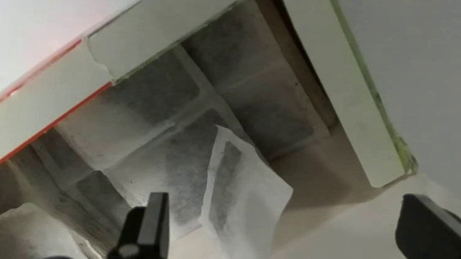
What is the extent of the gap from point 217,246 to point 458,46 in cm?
22.9

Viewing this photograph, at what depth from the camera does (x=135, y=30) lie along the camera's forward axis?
168 mm

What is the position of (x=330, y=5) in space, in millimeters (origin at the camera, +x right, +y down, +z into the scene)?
(37, -47, 177)

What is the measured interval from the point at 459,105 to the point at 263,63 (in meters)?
0.190

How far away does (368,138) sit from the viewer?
0.197 m

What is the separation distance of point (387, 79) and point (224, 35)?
0.153m

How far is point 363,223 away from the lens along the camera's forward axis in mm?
213

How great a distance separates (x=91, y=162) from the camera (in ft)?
0.794

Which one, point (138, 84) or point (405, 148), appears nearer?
point (405, 148)

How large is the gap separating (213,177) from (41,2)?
0.157 meters

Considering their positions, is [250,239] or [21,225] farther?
[21,225]

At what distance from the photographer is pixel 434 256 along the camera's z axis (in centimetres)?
14.2

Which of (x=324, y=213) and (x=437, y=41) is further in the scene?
(x=437, y=41)

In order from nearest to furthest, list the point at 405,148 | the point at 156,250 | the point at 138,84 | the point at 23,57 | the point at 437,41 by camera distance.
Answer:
the point at 156,250 → the point at 405,148 → the point at 138,84 → the point at 23,57 → the point at 437,41

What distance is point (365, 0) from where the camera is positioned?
31.4 centimetres

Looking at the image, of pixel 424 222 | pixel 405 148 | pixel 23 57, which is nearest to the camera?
pixel 424 222

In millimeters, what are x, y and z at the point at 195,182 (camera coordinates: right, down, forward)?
(-21, 31, 260)

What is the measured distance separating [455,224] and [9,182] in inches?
8.29

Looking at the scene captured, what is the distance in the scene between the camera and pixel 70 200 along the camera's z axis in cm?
26.5

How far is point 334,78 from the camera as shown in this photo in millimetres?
186

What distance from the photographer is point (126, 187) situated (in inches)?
10.07

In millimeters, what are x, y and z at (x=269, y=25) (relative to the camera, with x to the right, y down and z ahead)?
(20, -53, 238)

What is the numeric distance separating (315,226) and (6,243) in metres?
0.173
